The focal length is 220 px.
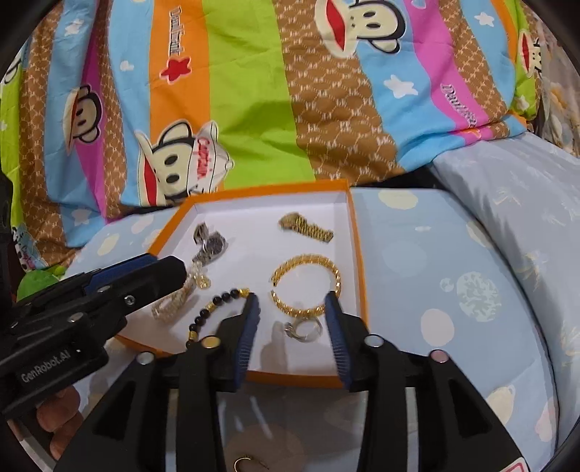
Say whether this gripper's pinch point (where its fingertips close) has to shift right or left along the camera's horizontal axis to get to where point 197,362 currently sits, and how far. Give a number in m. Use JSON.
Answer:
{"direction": "left", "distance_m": 0.032}

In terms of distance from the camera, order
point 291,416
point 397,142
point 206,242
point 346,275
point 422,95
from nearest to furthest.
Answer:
1. point 291,416
2. point 346,275
3. point 206,242
4. point 397,142
5. point 422,95

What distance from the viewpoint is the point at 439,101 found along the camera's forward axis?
29.2 cm

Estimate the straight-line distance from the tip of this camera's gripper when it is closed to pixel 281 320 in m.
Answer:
0.038

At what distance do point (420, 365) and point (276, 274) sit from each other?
5.59 inches

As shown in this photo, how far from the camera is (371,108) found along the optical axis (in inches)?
12.18

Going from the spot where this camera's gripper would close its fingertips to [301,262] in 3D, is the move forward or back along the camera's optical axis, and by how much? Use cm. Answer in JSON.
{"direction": "forward", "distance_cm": 7.0}

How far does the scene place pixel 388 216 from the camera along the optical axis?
0.747 feet

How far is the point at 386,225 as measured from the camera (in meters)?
0.218

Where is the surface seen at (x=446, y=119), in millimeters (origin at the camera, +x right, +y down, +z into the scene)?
(268, -215, 274)

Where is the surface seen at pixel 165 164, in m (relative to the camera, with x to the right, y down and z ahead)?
(-0.230, -0.146, 0.347)

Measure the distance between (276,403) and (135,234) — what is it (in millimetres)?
313

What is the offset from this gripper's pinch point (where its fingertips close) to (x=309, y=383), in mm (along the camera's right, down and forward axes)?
(9, 43, -19)

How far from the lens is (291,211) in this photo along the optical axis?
26.0 centimetres

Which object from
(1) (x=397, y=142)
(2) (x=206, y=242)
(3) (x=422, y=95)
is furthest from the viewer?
(3) (x=422, y=95)

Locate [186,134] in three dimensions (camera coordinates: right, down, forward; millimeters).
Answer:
(-195, -205, 353)

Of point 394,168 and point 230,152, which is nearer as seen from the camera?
point 394,168

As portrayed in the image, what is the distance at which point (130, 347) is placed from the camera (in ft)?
0.476

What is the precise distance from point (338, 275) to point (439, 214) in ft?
0.495

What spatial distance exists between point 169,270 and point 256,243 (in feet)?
0.407

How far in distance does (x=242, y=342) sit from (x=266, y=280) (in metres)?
0.114

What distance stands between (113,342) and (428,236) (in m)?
0.333

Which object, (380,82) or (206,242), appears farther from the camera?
(380,82)

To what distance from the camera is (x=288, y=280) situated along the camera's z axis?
0.618ft

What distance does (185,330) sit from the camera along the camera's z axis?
0.536 feet

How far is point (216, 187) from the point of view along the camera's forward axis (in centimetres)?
35.8
